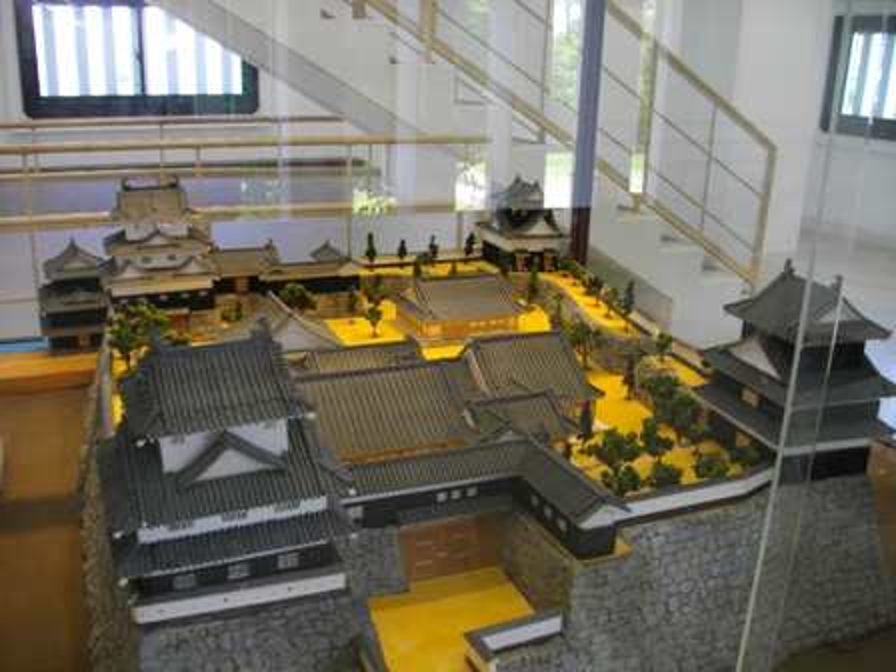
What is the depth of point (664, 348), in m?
1.65
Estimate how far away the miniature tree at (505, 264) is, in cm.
248.2
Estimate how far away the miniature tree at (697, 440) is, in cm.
133.3
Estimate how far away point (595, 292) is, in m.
2.10
